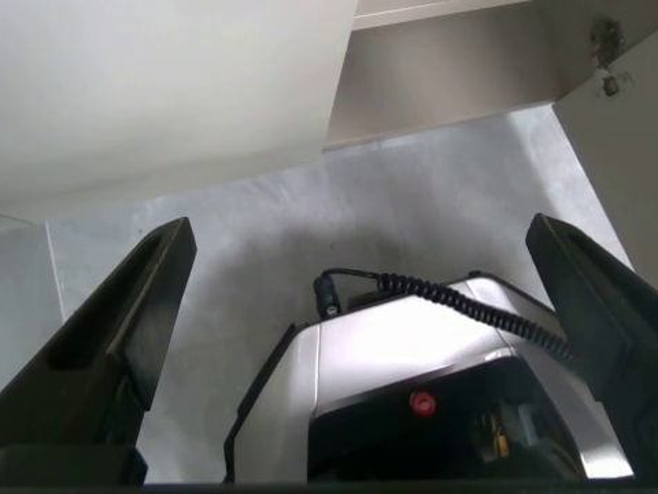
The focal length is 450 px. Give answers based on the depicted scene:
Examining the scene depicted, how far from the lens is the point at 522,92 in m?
0.711

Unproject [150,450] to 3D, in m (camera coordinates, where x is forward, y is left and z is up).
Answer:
(0.683, 0.276, -0.314)

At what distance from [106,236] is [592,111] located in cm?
76.0

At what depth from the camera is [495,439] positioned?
498 mm

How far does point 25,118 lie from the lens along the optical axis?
33.3cm

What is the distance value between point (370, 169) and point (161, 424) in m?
0.539

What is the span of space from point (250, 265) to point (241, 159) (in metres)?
0.227

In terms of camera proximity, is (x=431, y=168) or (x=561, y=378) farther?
(x=431, y=168)

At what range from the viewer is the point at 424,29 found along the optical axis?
2.293ft

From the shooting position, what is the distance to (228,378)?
0.711 meters

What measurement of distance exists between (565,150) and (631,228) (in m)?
0.232

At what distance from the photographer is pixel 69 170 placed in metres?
0.448

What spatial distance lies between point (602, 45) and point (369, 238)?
0.432 m

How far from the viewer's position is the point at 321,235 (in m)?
0.757

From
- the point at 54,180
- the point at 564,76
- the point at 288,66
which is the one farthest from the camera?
the point at 564,76

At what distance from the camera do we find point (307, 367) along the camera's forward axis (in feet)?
1.605

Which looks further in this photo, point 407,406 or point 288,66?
point 407,406

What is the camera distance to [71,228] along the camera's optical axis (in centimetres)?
69.7

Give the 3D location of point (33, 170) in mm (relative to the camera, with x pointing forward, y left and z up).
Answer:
(426, 282, 73)

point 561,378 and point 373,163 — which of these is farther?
point 373,163

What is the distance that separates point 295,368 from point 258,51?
320mm

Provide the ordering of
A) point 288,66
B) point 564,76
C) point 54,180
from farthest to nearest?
point 564,76 → point 54,180 → point 288,66

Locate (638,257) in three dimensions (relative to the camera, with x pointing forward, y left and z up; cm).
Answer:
(67.4, -47.1, -1.6)
